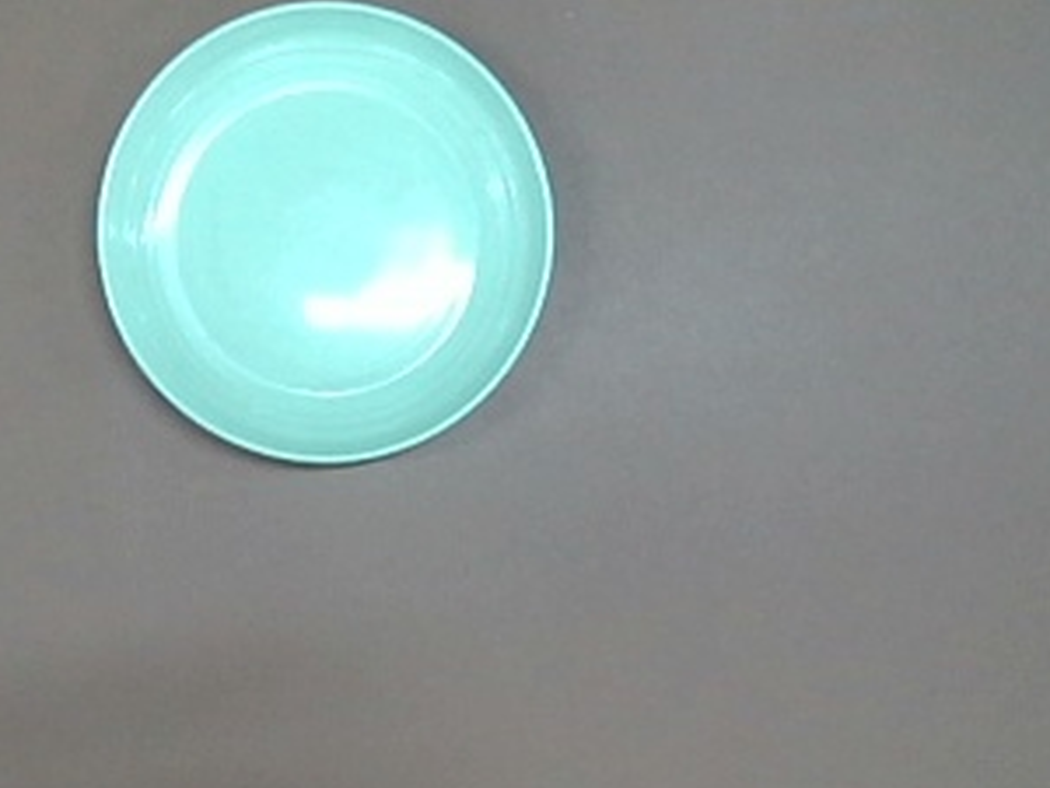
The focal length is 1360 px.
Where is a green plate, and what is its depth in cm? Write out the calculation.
Location: (327, 215)
Edges: (325, 5), (325, 464)
Apparent span = 464 - 5 = 459 px
Actual span: about 20.0 cm
Distance from the camera = focal length * actual span / apparent span = 1360 * 20.0 / 459 = 59.3 cm
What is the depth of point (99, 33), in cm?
60.4
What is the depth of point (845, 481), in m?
0.618
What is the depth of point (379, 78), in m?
0.599
